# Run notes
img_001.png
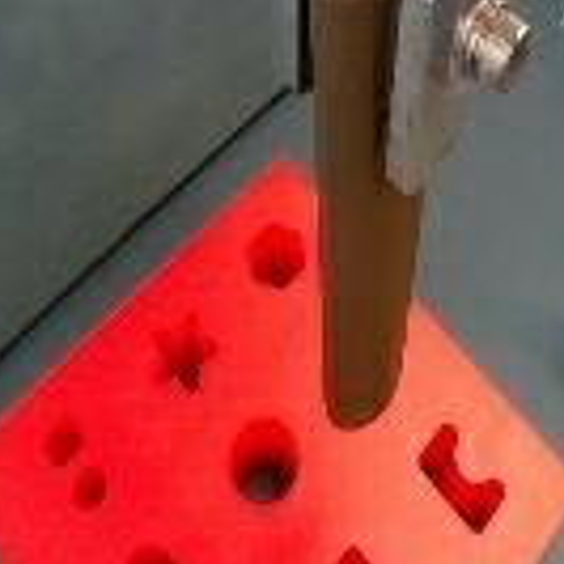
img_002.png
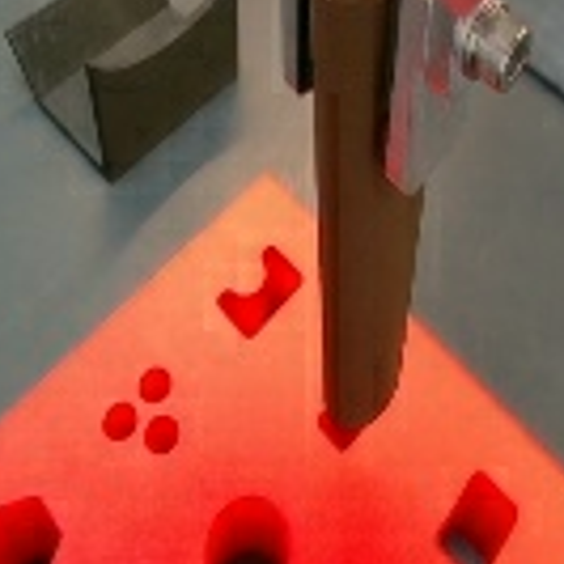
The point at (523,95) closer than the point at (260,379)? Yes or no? no
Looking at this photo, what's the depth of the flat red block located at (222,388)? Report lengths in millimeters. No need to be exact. 324 mm
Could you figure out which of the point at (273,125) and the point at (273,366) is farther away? the point at (273,125)
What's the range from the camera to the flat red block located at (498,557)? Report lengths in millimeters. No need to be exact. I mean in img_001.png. 326 mm
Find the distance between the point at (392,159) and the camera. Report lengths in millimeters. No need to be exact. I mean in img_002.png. 130 mm
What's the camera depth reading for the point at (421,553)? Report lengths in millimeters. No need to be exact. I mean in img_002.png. 290 mm
